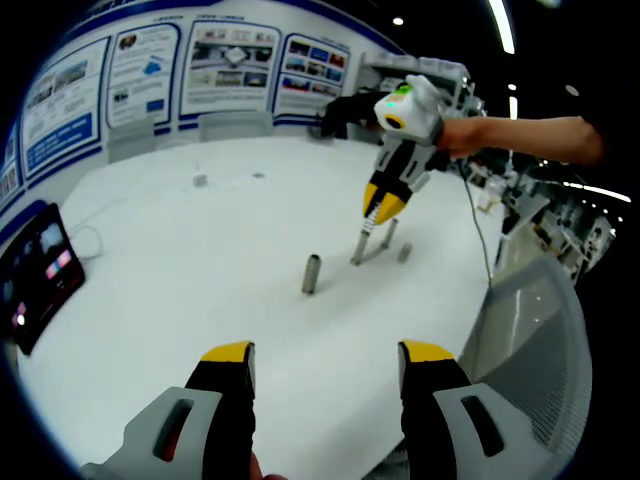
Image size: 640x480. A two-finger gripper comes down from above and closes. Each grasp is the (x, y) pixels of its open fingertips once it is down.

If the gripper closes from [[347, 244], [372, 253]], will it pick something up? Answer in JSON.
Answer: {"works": false, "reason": "misses"}

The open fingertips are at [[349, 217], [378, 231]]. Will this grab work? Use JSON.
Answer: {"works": false, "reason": "misses"}

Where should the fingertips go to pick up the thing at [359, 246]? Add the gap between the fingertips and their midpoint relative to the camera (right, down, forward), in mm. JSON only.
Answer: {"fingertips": [[352, 235], [374, 243]], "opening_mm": 35, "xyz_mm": [58, -8, 302]}

